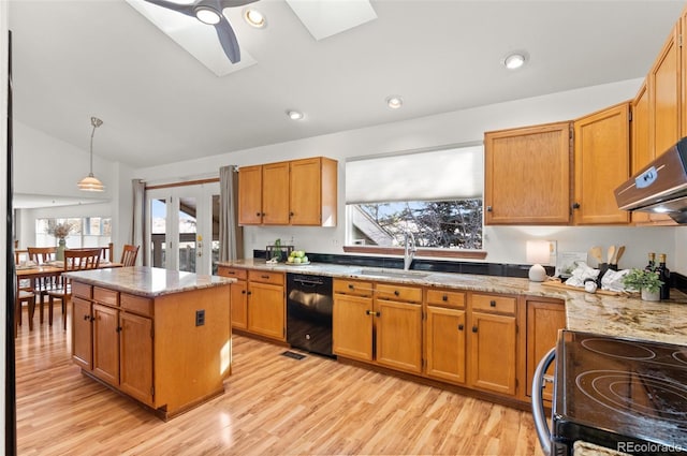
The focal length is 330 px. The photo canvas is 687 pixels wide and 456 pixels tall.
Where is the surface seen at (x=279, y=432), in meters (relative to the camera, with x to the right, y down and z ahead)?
(-0.42, 1.34, 2.15)

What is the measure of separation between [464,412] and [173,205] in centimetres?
565

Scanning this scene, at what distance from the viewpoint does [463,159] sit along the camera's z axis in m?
3.26

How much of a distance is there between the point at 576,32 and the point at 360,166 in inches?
88.5

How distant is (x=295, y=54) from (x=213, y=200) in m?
3.28

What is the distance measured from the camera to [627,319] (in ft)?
5.35

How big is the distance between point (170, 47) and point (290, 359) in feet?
10.6

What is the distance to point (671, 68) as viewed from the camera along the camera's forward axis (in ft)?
4.92

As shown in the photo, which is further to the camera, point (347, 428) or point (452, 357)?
point (452, 357)

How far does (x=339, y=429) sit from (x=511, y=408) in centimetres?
131

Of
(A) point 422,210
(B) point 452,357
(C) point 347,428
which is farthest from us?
(A) point 422,210

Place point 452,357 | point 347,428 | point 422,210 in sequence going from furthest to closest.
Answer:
point 422,210 > point 452,357 > point 347,428

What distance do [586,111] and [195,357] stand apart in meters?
3.66

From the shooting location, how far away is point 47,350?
3479 millimetres

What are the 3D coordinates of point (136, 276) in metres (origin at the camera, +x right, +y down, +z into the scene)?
(-1.75, 0.41, 2.78)

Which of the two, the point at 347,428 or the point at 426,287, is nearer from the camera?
the point at 347,428

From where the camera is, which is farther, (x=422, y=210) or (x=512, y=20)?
(x=422, y=210)

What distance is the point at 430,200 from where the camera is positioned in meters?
3.42

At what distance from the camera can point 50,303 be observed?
4176 mm

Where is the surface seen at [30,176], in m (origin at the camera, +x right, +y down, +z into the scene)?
(-5.30, -0.87, 5.55)

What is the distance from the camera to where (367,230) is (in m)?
3.95

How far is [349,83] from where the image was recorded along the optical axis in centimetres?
311

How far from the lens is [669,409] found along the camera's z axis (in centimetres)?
79
